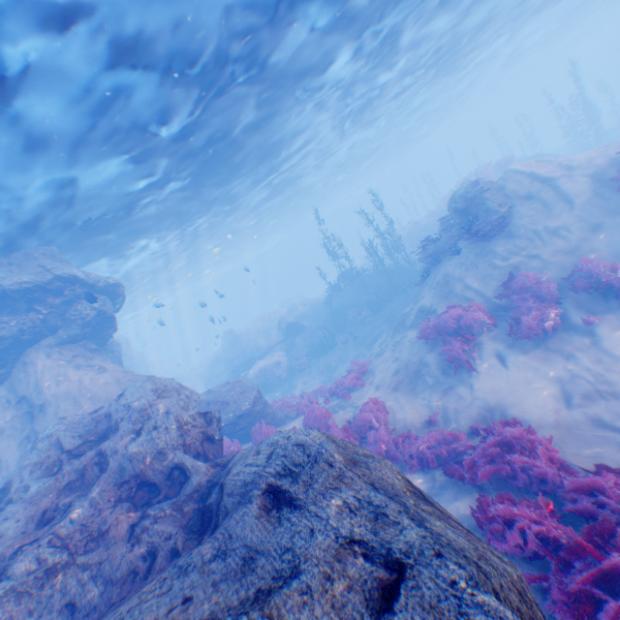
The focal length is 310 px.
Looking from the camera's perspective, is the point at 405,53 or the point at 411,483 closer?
the point at 411,483

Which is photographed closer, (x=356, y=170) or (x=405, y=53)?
(x=405, y=53)

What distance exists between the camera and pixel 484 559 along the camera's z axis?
116 inches

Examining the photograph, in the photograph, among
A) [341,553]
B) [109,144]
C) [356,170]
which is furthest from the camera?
[356,170]

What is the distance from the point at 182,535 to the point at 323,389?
1144 centimetres

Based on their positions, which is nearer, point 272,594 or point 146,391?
point 272,594

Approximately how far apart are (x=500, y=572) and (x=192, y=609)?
10.4 feet

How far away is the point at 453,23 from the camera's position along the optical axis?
17922 millimetres

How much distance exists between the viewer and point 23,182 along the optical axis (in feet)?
33.5

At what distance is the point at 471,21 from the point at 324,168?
52.2 feet

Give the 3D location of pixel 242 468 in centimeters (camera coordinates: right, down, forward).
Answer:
(-111, 261, 511)

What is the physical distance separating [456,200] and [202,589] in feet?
54.7

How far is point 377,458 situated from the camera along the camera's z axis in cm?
464

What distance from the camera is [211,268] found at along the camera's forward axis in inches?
2069

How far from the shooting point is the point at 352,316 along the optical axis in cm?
2381

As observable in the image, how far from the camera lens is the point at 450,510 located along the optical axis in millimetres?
6172

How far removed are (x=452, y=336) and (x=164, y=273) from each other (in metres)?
32.4

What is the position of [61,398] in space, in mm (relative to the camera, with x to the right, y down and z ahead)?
(-9913, 3536, 12367)

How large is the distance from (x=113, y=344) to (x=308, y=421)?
44.2 ft

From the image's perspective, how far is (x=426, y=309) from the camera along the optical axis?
14.1 m

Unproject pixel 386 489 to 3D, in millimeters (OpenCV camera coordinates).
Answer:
(948, 2241, 3865)

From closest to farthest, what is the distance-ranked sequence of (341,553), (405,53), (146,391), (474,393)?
(341,553) < (146,391) < (474,393) < (405,53)

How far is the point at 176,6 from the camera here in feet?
25.3
